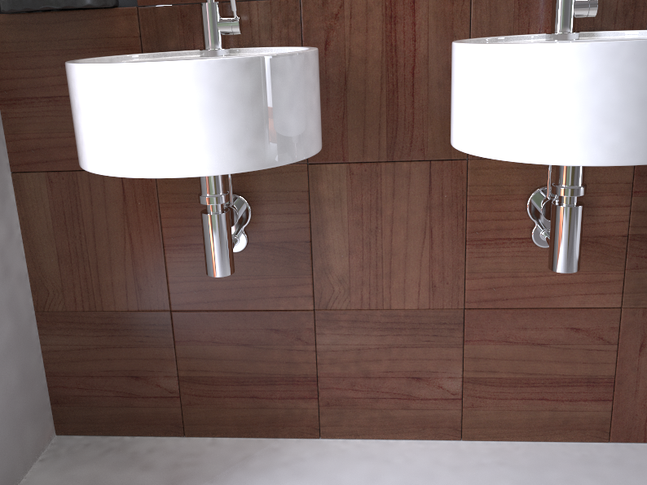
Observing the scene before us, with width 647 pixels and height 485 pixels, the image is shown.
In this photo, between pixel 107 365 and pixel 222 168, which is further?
pixel 107 365

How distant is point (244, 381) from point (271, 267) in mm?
282

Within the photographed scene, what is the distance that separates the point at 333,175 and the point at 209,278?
350 mm

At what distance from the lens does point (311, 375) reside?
1.60m

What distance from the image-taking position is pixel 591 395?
1563 millimetres

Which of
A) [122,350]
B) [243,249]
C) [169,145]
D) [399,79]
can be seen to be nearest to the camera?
[169,145]

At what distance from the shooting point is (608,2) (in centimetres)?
133

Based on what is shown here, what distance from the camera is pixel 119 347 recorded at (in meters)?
1.61

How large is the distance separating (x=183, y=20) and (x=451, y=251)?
0.70 meters

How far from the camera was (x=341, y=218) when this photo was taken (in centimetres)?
148

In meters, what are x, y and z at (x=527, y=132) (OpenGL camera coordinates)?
(0.29, 0.16, -1.04)

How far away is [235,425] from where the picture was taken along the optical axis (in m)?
1.65

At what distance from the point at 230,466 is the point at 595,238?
2.94 ft

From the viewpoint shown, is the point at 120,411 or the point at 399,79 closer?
the point at 399,79

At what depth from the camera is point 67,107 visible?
1.45 m

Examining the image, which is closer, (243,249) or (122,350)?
(243,249)

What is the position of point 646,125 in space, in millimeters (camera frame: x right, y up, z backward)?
(435, 157, -989)

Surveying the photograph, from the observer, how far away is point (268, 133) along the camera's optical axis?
1.08 m

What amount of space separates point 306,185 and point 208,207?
0.78 feet

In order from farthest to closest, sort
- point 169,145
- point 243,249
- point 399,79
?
point 243,249
point 399,79
point 169,145

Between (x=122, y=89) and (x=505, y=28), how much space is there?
0.73 meters

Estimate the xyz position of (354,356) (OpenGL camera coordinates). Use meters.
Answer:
(0.07, -0.25, -1.57)

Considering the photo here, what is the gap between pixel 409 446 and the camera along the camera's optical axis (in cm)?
161
